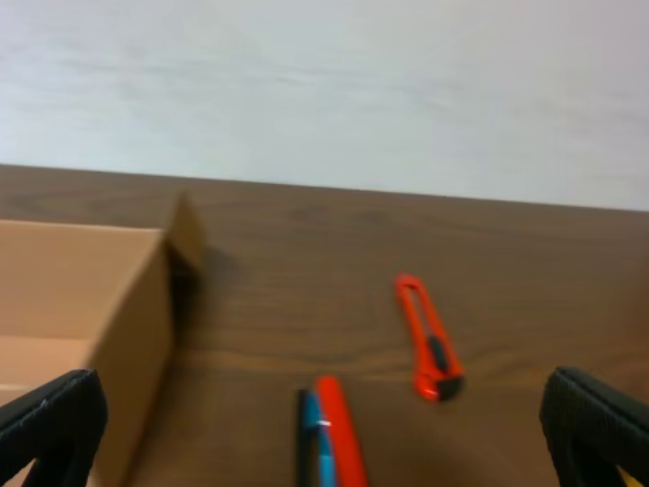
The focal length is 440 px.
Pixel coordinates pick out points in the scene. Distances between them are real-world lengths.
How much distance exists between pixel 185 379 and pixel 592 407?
28.0cm

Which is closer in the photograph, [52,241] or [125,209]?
[52,241]

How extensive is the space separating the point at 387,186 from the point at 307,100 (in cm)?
16.3

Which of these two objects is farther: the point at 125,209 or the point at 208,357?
the point at 125,209

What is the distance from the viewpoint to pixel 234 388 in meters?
0.305

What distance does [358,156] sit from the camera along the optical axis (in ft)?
1.955

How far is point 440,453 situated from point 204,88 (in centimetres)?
47.0

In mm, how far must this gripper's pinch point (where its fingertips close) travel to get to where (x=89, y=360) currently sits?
141

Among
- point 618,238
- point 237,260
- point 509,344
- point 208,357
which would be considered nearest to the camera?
point 208,357

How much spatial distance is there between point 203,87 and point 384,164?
0.256 meters

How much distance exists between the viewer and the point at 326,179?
610 millimetres

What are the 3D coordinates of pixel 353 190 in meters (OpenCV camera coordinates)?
(0.040, -0.075, 0.618)

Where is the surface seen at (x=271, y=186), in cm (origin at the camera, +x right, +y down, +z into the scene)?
(-7.4, -7.9, 60.4)

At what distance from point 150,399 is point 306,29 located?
1.415 feet

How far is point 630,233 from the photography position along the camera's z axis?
587mm

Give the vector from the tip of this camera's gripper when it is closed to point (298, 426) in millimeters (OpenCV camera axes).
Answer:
(-14, 79, 175)

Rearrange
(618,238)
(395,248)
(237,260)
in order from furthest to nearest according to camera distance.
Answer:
1. (618,238)
2. (395,248)
3. (237,260)

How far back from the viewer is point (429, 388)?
312 millimetres

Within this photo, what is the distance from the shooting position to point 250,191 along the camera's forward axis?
58.0cm

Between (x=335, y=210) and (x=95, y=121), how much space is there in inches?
13.08

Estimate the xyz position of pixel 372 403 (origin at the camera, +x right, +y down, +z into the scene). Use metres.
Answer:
(0.033, 0.111, 0.305)

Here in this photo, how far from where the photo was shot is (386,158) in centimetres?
60.1

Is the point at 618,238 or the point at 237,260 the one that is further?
the point at 618,238

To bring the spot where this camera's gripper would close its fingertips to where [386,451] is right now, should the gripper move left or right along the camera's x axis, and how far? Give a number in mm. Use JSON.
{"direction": "right", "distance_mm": 41}

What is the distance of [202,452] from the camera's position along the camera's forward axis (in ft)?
0.857

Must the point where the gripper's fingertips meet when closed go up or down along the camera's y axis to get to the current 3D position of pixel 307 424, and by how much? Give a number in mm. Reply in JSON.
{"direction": "down", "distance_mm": 76}

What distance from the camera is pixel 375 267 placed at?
0.454 meters
